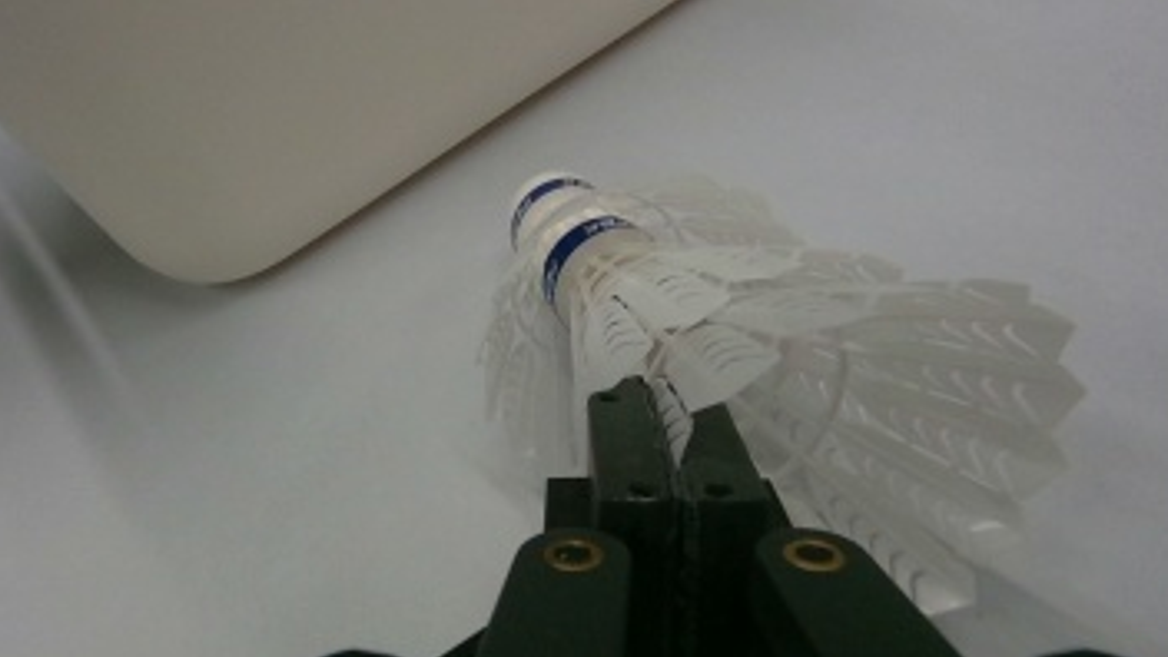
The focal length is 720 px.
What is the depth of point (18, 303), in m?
0.232
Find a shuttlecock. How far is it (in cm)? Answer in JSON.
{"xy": [894, 383], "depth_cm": 11.9}
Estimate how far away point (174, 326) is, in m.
0.207
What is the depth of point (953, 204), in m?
0.172
